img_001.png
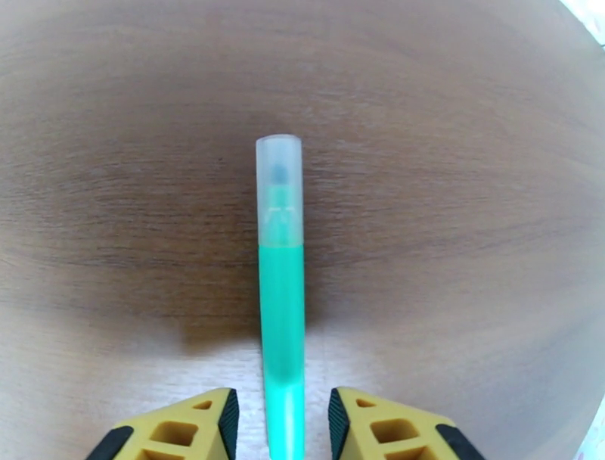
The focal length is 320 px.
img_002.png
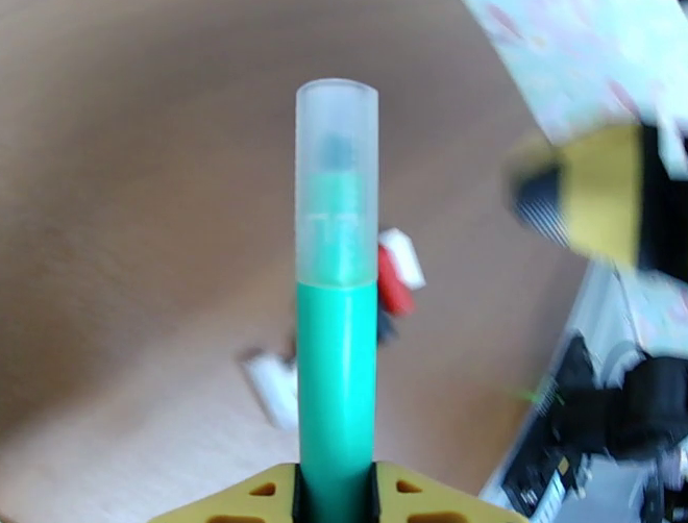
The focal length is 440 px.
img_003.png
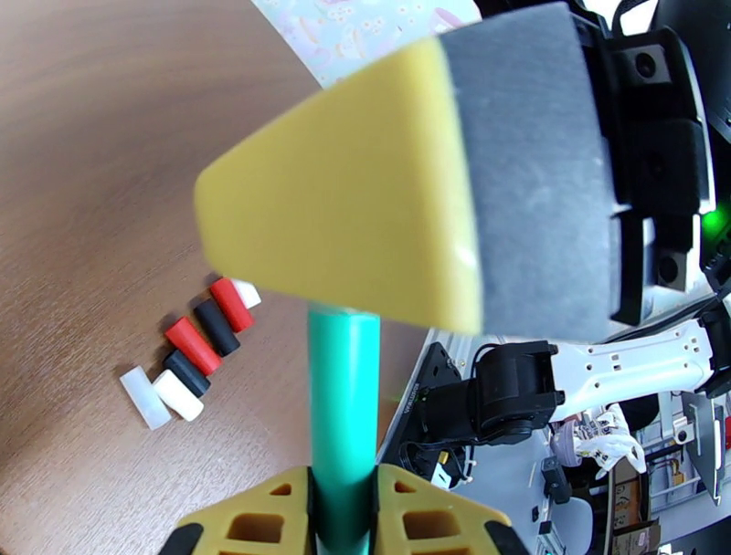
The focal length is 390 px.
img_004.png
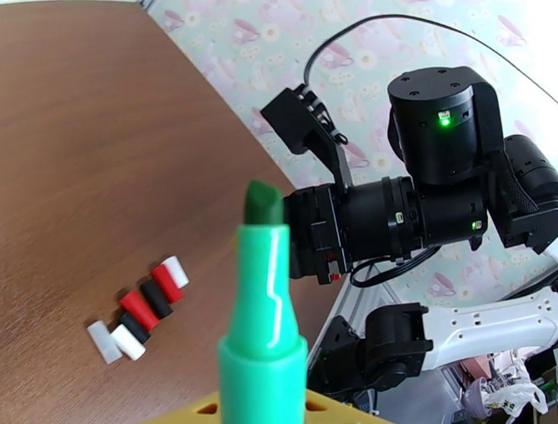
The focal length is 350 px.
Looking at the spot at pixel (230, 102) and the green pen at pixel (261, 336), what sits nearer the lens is the green pen at pixel (261, 336).
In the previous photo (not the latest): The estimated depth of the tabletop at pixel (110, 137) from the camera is 23 centimetres.
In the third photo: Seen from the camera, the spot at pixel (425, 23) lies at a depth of 46 centimetres.
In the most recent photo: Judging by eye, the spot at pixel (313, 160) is 68 centimetres from the camera.
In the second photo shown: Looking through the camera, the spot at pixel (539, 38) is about 48 centimetres away.
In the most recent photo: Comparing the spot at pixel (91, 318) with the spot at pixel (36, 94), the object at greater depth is the spot at pixel (36, 94).
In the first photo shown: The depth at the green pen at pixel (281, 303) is 10 centimetres.
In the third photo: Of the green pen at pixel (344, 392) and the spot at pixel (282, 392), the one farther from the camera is the spot at pixel (282, 392).
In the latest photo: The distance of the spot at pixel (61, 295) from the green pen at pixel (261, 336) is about 28 centimetres.
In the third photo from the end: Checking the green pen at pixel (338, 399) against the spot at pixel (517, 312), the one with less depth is the green pen at pixel (338, 399).
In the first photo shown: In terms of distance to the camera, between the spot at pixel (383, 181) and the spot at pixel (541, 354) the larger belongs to the spot at pixel (541, 354).
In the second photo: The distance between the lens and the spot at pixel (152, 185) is 19 centimetres.
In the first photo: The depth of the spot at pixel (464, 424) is 14 centimetres.
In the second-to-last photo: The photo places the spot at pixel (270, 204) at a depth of 5 centimetres.
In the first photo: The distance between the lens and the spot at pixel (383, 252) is 12 centimetres.
